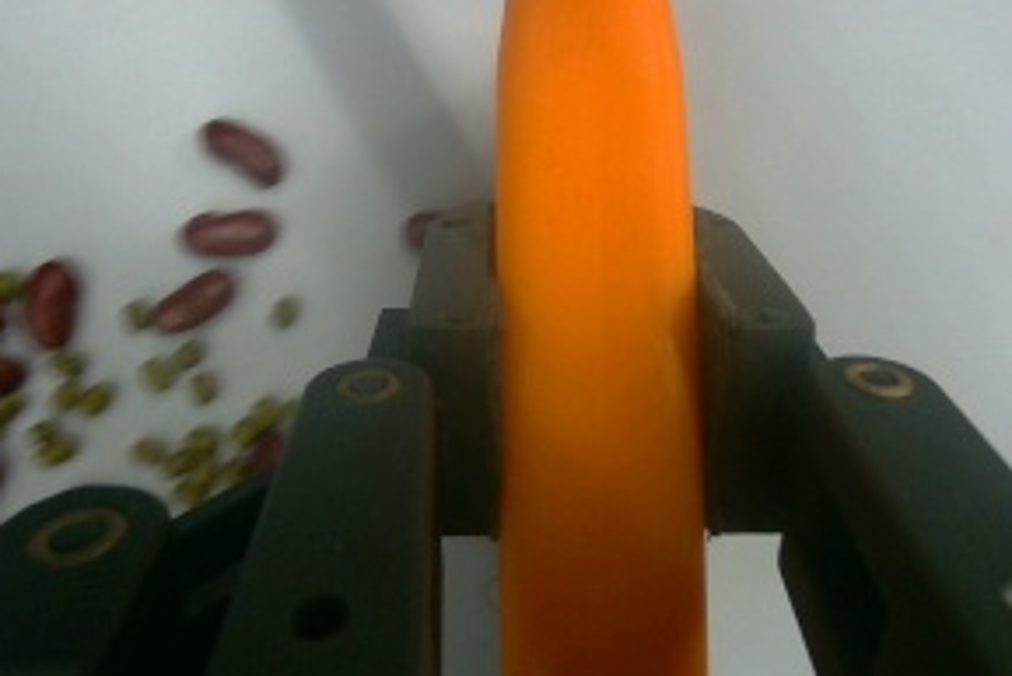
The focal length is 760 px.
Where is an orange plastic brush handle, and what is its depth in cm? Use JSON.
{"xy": [597, 271], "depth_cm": 7.9}
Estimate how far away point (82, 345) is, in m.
0.13
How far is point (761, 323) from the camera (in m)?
0.07
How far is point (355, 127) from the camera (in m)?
0.14
